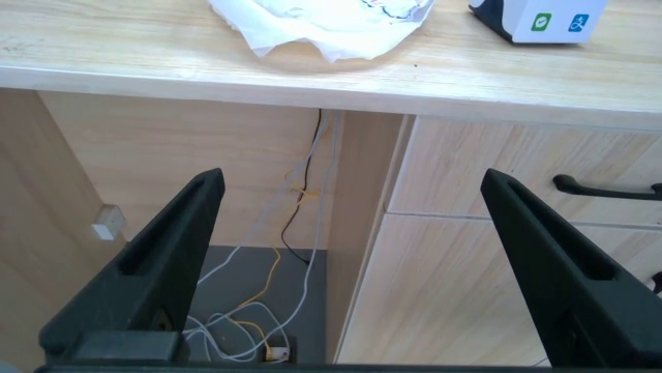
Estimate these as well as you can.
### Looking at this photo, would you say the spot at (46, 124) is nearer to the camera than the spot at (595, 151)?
No.

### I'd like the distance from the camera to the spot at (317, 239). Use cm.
About 122.4 cm.

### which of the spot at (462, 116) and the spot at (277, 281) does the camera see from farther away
The spot at (277, 281).

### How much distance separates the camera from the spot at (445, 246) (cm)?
About 46.1 cm.

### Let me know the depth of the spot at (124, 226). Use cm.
About 117.5 cm.

